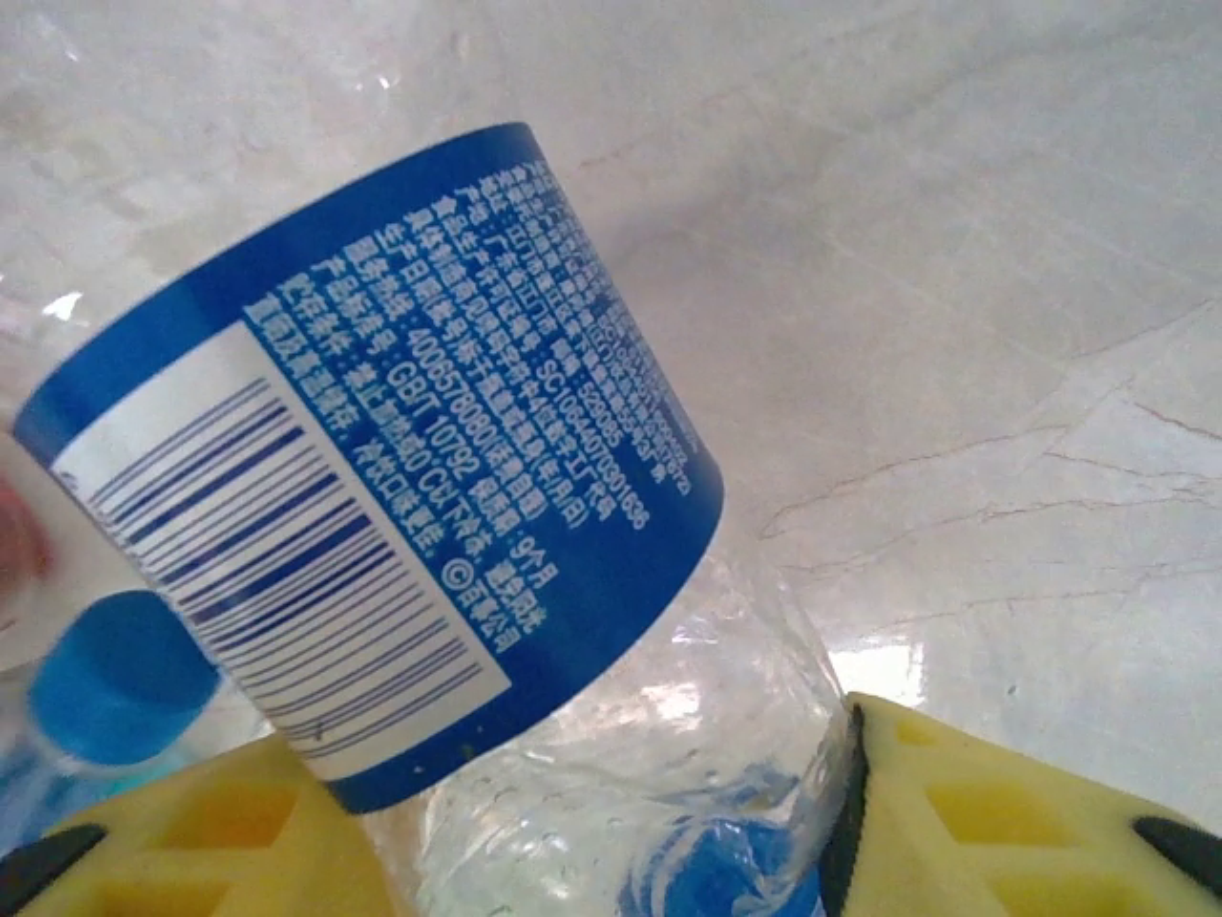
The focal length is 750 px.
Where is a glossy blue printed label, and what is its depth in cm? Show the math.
Position in the image: (392, 447)
Edges: (248, 240), (531, 723)
Size in pixels = √((531 − 248)² + (723 − 240)²) = 560 px
Actual size ≈ 4.6 cm
Distance from the camera = focal length × actual size ÷ size in pixels = 750 × 4.6 ÷ 560 = 6.2 cm
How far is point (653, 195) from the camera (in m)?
0.137
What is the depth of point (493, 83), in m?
0.135
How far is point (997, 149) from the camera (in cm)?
12.6
